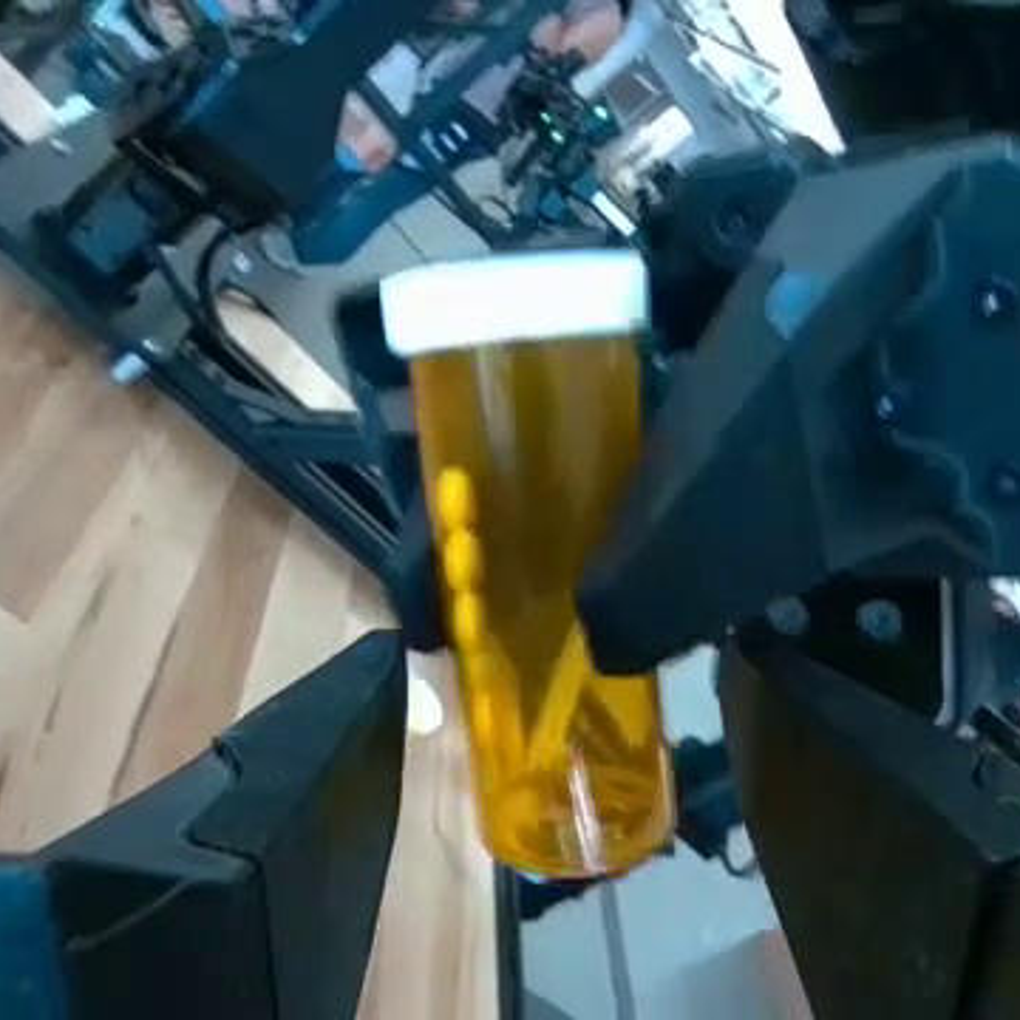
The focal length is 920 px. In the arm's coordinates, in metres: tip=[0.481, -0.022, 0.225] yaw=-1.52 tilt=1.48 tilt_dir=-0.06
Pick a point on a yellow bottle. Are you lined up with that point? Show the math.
Yellow bottle: at (514, 327)
Spot straight below the gripper: (583, 677)
Offset right in the image ≈ -0.037 m
Offset up in the image ≈ 0.004 m
Image right, in the arm's axes = (cos(yaw), sin(yaw)) = (cos(-1.52), sin(-1.52)) = (0.051, -0.999)
Image up, in the arm's axes = (-sin(yaw), cos(yaw)) = (0.999, 0.051)
Move = offset right * image right + offset up * image up = -0.037 * (0.051, -0.999) + 0.004 * (0.999, 0.051) = (0.002, 0.037) m
Target = tip + move = (0.481, -0.022) + (0.002, 0.037) = (0.483, 0.015) m
Distance to move = sqrt(0.002^2 + 0.037^2) = 0.037 m
Lined up (within 0.02 m)? 0.037 >= 0.02, so no
